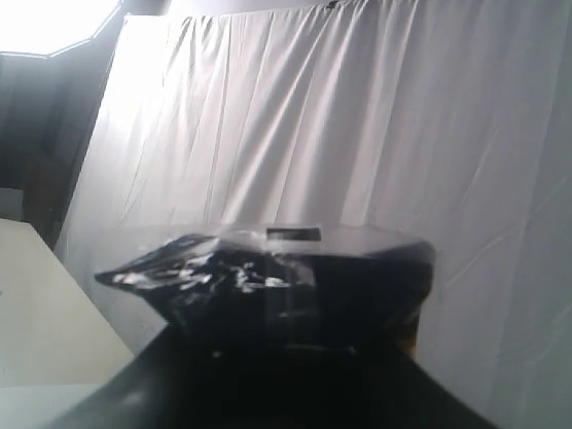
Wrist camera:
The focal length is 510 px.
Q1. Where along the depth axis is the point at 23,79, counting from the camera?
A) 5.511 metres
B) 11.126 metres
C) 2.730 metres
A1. C

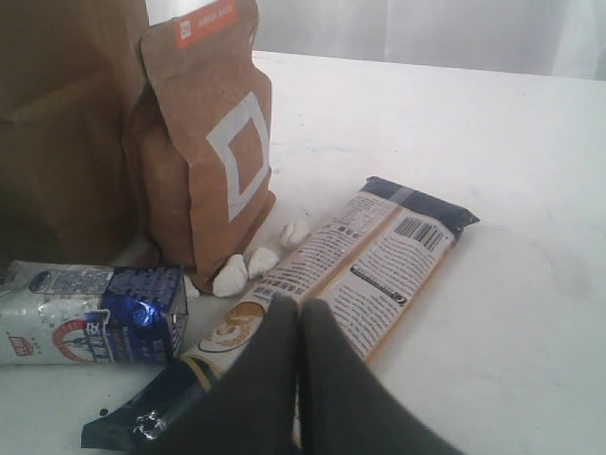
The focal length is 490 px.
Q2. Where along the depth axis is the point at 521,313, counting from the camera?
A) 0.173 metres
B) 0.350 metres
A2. B

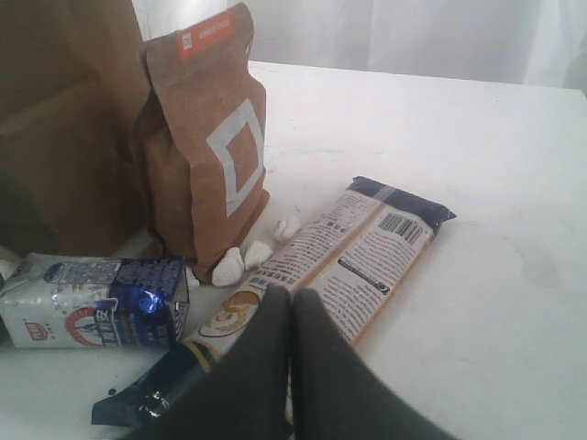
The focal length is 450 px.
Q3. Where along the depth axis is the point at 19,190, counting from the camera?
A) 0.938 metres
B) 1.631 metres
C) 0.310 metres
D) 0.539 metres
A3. C

